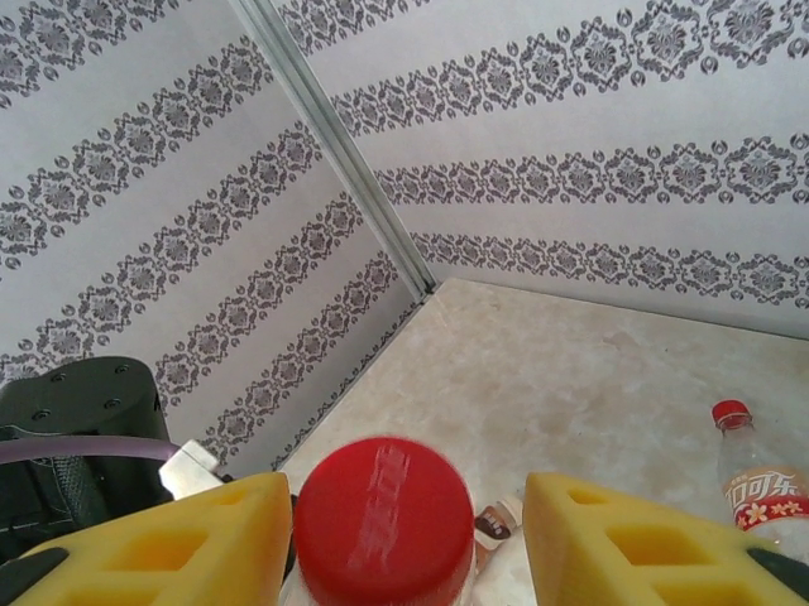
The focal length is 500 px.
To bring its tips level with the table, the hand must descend 43.4 cm.
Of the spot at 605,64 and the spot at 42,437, the spot at 42,437 is higher.
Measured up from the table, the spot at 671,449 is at 0.0 cm.
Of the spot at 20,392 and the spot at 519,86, the spot at 20,392 is higher.
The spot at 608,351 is 0.0 cm above the table.
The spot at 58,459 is 42.3 cm above the table.
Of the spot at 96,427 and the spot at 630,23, the spot at 96,427 is higher.
